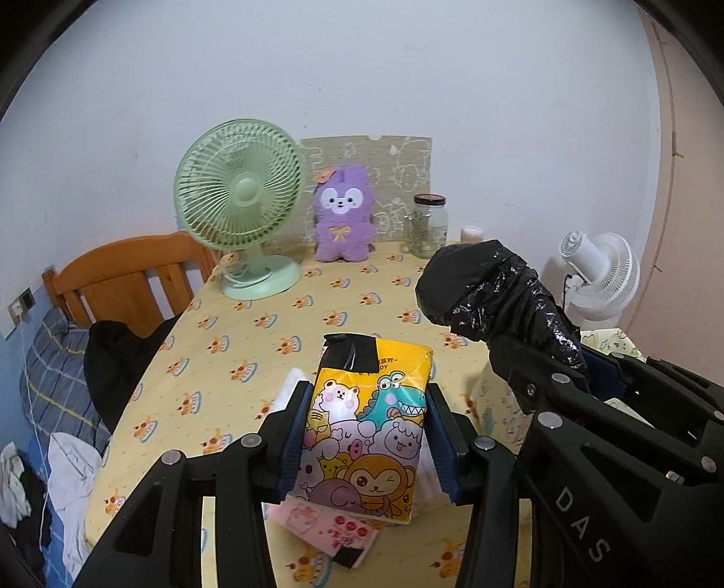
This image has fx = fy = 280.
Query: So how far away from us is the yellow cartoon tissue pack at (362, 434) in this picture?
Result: About 9.4 cm
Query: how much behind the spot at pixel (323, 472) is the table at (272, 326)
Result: About 33.7 cm
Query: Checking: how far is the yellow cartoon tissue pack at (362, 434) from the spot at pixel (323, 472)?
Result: About 2.0 cm
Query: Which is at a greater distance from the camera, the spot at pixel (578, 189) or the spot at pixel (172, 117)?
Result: The spot at pixel (578, 189)
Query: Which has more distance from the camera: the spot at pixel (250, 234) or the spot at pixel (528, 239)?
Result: The spot at pixel (528, 239)
